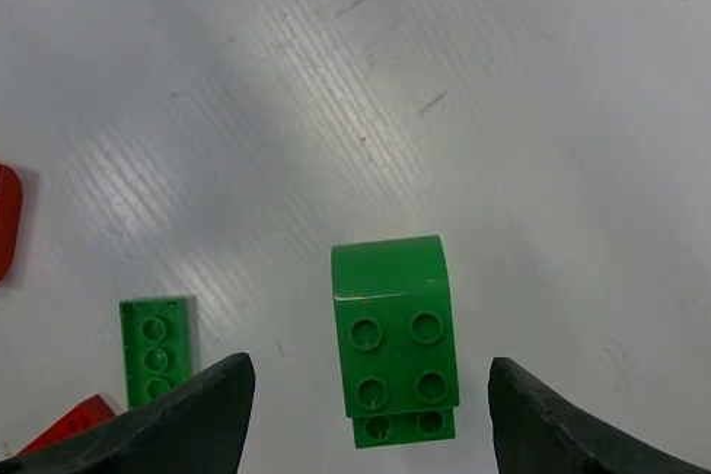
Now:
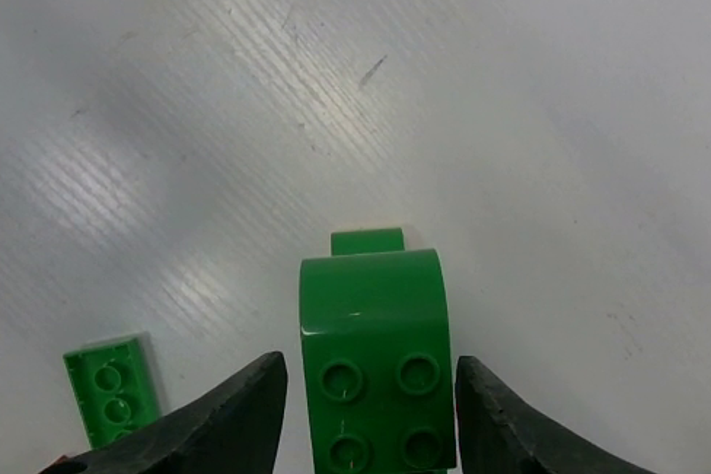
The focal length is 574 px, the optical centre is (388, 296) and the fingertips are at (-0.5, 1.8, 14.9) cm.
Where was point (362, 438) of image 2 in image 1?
[382, 379]
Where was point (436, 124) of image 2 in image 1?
[479, 157]
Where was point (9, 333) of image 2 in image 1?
[74, 275]
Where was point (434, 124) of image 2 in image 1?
[477, 157]
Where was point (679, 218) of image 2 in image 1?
[679, 273]
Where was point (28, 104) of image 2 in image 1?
[134, 81]
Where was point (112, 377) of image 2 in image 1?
[158, 329]
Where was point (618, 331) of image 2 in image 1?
[611, 365]
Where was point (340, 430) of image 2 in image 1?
[365, 373]
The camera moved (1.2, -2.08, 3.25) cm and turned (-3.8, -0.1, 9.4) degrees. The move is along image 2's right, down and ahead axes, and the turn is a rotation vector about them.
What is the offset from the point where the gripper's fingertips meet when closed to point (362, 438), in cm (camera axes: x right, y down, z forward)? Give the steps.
In image 1: (382, 379)
Lens distortion: small
With the camera's turn undone = (382, 379) rotated by (3.8, 0.1, -9.4) degrees = (393, 340)
Disparity in y = 340 - 438 = -98 px
Pixels from centre = 340 - 296 = 44 px
Depth = (focal length × move down - pixels from centre × move ahead) / disparity = (574 × (-2.08) - 44 × 3.25) / (-98) = (-1193.92 - 143) / (-98) = -1336.92 / (-98) = 13.6 cm
Right of the camera = (x - centre x) × depth / focal length = (362 - 388) × 13.6 / 574 = -0.6 cm
Down from the camera = (y - centre y) × depth / focal length = (438 - 296) × 13.6 / 574 = 3.4 cm
Offset = (right, down, depth) - fingertips = (-0.6, 3.4, 13.6) - (-0.5, 1.8, 14.9) = (-0.1, 1.6, -1.3) cm
Would the fingertips close on that exact spot? yes
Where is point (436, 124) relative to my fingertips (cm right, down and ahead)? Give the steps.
In image 1: (479, 157)
Lens distortion: small
With the camera's turn undone = (479, 157) rotated by (3.8, 0.1, -9.4) degrees = (454, 103)
Disparity in y = 103 - 124 = -21 px
Pixels from centre = 103 - 296 = -193 px
Depth = (focal length × move down - pixels from centre × move ahead) / disparity = (574 × (-2.08) - (-193) × 3.25) / (-21) = (-1193.92 - (-627.25)) / (-21) = -566.67 / (-21) = 27.0 cm
Right of the camera = (x - centre x) × depth / focal length = (436 - 388) × 27.0 / 574 = 2.3 cm
Down from the camera = (y - centre y) × depth / focal length = (124 - 296) × 27.0 / 574 = -8.1 cm
Offset = (right, down, depth) - fingertips = (2.3, -8.1, 27.0) - (-0.5, 1.8, 14.9) = (2.8, -9.9, 12.1) cm
Would the fingertips close on that exact spot? no
